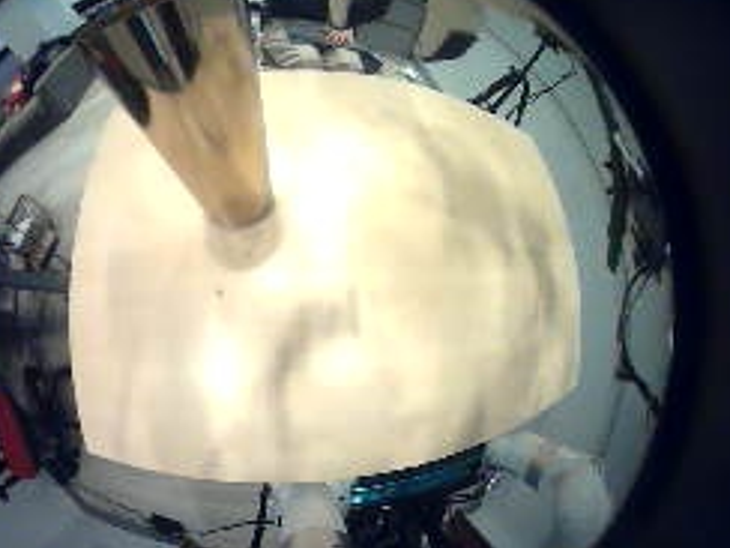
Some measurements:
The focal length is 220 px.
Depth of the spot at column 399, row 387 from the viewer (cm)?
about 31.8 cm

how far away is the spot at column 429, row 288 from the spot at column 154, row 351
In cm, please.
about 42.2 cm

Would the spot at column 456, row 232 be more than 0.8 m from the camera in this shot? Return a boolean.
false

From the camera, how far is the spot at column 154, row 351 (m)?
about 0.198 m

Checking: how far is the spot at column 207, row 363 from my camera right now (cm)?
about 22.7 cm

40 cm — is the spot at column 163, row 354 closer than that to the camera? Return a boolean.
true

